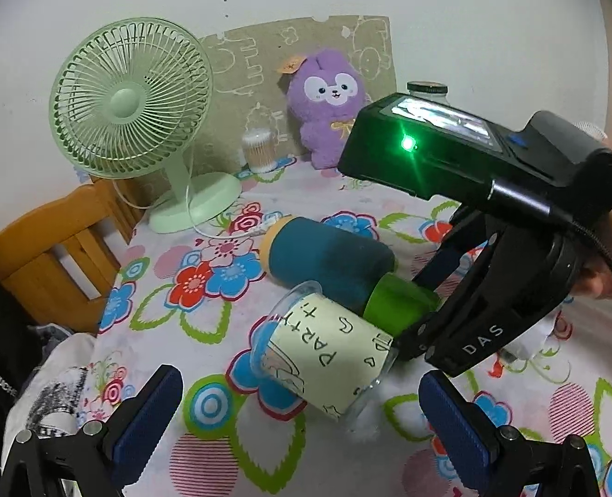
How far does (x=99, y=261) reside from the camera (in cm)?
53.5

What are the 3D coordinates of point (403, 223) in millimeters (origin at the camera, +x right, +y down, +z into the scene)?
(117, -32, 329)

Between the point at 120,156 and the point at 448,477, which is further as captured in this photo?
the point at 120,156

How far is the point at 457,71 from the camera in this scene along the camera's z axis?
0.499m

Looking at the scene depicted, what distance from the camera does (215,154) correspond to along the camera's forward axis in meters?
0.520

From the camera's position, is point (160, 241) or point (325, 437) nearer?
point (325, 437)

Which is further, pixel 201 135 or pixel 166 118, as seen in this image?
pixel 201 135

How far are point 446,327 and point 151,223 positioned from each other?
460 millimetres

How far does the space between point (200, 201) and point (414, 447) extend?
0.418 meters

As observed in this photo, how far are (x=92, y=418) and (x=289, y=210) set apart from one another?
13.77 inches

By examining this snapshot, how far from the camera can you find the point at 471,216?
0.166m

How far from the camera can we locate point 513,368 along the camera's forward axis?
0.168 m

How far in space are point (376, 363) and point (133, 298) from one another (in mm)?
300

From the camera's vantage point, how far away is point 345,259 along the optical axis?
0.720 ft

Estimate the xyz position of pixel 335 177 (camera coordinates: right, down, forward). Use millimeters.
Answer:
(48, -116, 453)

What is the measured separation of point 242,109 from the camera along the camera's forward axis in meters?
0.483

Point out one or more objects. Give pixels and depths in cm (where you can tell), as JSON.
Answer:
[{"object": "flowered worktop", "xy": [213, 473], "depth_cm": 14.5}, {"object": "clear plastic cup", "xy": [324, 361]}]

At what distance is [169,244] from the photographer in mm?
384
